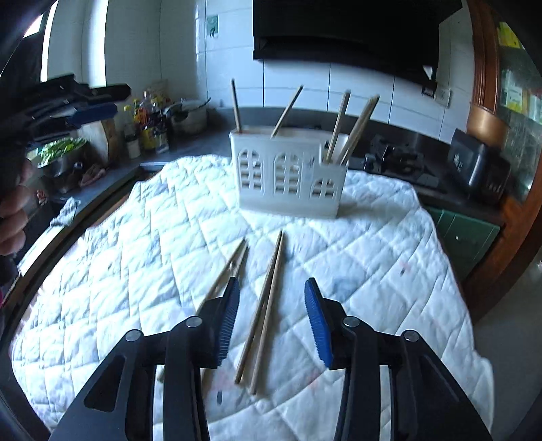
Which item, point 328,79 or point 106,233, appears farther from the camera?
point 328,79

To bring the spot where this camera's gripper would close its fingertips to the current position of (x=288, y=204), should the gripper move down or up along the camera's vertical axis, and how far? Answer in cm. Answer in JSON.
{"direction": "up", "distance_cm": 8.3}

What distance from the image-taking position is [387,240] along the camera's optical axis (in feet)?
1.070

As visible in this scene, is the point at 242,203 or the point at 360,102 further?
the point at 360,102

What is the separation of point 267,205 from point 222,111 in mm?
894

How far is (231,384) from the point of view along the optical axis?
0.164 metres

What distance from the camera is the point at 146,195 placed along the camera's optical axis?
44.2 centimetres

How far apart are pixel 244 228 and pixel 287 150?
0.477ft

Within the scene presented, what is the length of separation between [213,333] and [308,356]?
0.163 meters

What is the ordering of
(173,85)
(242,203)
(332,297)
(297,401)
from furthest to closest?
(173,85), (242,203), (332,297), (297,401)

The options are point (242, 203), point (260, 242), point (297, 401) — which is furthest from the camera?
point (242, 203)

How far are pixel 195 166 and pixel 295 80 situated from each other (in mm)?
705

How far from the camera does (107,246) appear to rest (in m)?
0.311

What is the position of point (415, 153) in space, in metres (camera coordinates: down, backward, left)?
(-0.318, -0.658, -0.594)

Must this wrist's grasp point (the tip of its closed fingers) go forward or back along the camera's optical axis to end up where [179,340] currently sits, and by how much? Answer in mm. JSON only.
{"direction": "back", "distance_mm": 65}

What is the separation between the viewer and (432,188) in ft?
1.823

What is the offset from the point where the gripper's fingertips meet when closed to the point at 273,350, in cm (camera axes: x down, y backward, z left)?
(9.0, -6.7, -0.3)

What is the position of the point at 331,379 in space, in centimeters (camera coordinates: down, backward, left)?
(15.2, -16.7, -6.3)

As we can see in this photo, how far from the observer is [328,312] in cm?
8.7

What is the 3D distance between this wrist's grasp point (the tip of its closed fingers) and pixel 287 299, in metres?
0.128

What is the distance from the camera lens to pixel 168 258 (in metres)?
0.294

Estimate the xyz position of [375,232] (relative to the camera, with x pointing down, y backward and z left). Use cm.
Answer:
(0.3, -34.1, -18.9)

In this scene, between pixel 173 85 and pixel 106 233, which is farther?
pixel 173 85

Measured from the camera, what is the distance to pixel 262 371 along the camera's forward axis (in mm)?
177

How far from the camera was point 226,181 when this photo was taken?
480mm

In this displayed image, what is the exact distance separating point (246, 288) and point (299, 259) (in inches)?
3.49

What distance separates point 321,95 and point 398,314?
1008 mm
